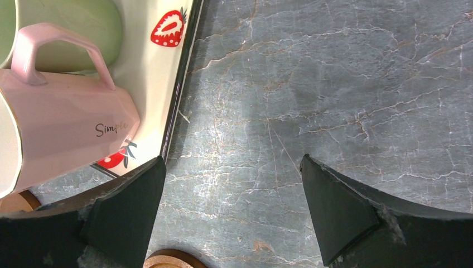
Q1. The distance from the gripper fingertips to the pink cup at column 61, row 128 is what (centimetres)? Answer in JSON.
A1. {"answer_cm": 11.3}

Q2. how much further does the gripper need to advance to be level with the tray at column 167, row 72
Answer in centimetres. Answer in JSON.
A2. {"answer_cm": 10.2}

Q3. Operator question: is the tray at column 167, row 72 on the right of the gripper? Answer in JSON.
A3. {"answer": false}

